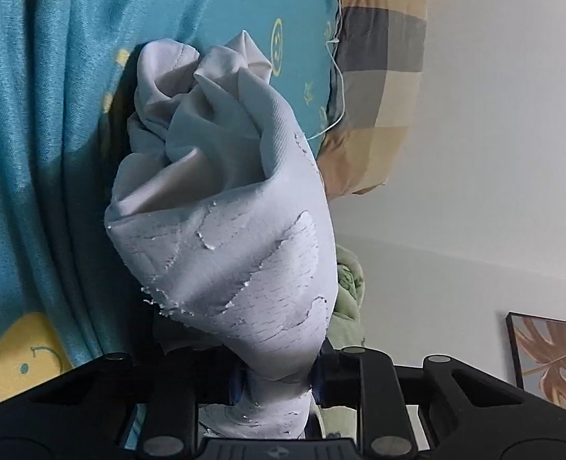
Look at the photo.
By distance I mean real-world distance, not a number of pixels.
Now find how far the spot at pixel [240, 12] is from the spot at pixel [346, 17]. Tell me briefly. They're about 0.616 metres apart.
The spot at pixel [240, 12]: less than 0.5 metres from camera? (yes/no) Yes
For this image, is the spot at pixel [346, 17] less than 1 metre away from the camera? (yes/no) Yes
